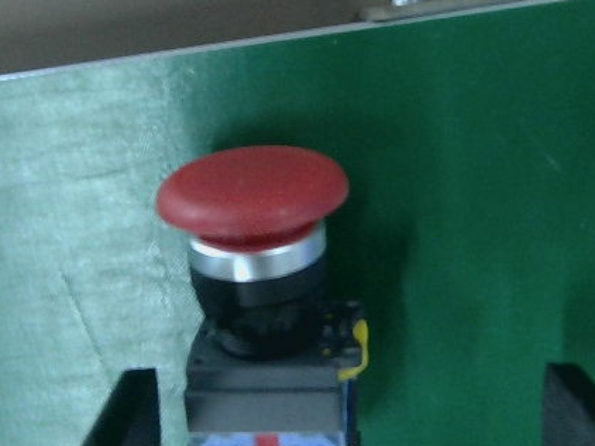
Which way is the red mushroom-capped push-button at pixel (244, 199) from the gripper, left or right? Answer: Left for the red mushroom-capped push-button at pixel (244, 199).
